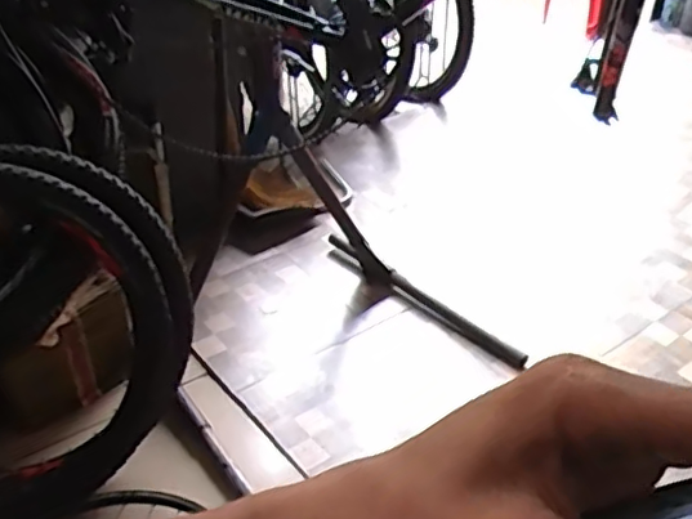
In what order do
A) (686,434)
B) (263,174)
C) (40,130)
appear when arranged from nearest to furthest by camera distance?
1. (686,434)
2. (40,130)
3. (263,174)

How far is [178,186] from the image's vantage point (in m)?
1.90

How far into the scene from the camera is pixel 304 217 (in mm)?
2218

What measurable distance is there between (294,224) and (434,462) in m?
1.99

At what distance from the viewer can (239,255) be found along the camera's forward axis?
2.08 meters

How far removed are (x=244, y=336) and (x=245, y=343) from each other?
0.07m

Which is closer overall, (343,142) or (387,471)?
(387,471)

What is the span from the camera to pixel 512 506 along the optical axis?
19.8 centimetres

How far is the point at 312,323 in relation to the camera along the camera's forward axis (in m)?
1.89

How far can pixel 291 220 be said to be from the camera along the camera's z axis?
220.1 cm

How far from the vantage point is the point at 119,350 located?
1.56 metres

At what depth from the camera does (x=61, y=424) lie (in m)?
1.56

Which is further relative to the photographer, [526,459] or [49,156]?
[49,156]

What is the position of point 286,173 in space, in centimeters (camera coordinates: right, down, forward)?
(-20.7, -29.9, 252.0)

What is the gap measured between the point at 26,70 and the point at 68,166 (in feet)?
0.79

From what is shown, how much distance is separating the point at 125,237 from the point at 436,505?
1.19 m

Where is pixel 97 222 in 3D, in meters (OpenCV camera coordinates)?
(-0.447, -0.068, 1.304)

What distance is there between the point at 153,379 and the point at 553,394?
1370 millimetres

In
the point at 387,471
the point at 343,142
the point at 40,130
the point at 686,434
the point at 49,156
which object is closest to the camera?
the point at 686,434

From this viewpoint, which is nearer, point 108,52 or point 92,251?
point 108,52

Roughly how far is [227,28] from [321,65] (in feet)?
2.38

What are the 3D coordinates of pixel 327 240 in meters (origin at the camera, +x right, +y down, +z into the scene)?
(-0.056, -0.058, 2.154)

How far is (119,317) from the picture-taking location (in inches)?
59.34
